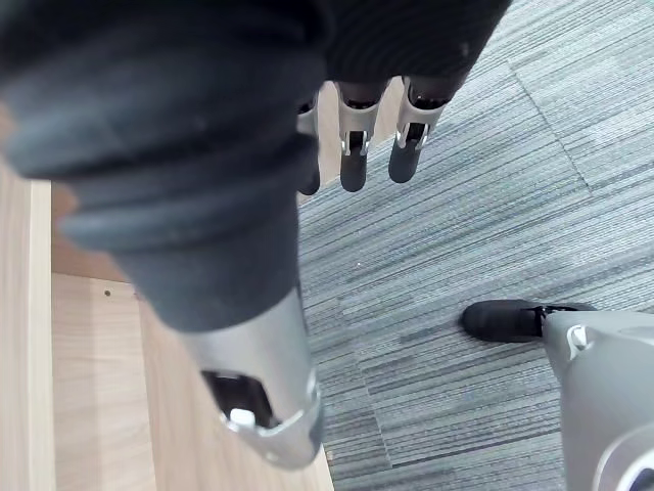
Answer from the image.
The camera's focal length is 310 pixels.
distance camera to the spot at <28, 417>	22.8 cm
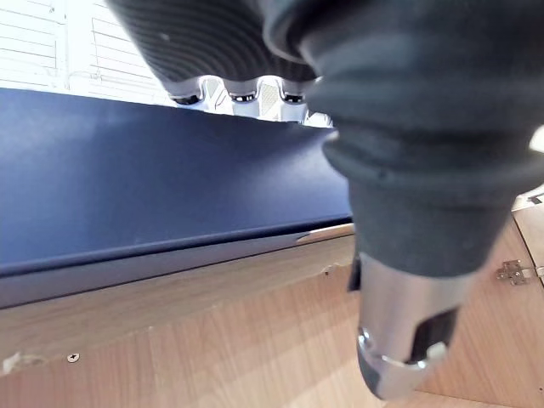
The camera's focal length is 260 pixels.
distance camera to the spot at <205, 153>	8.9 cm
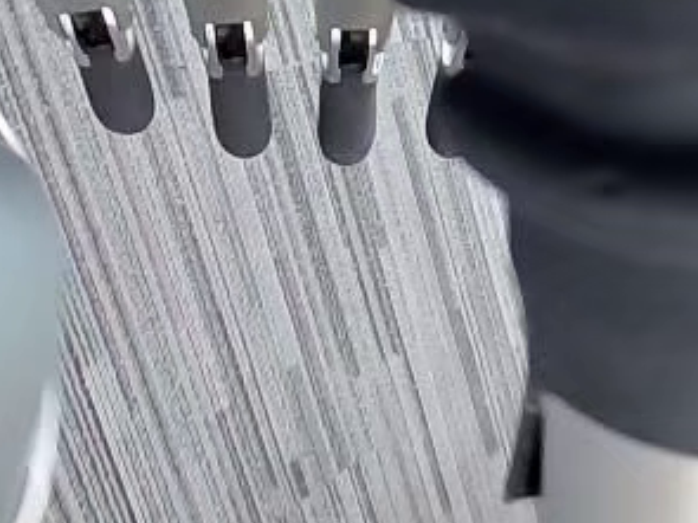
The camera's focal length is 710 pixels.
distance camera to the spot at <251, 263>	76.5 cm
